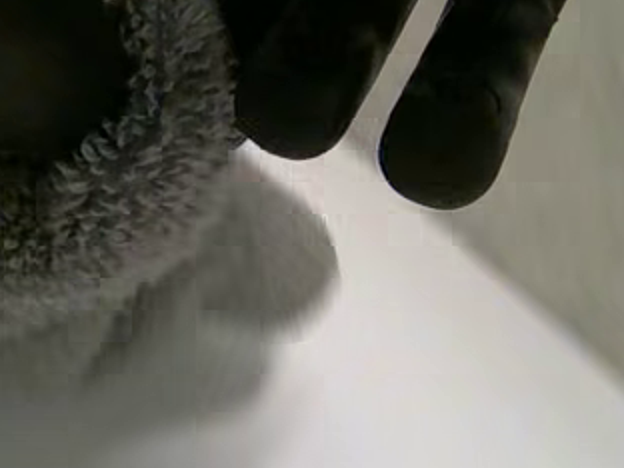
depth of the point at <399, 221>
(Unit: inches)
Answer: 23.2 in
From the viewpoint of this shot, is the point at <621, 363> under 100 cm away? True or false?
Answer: True
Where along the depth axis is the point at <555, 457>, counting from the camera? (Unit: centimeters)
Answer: 40.1 cm
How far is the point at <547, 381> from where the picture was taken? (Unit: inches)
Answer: 19.4 in
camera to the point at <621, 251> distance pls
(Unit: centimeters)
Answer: 62.4 cm
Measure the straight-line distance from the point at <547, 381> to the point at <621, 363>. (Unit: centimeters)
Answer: 17.6 cm
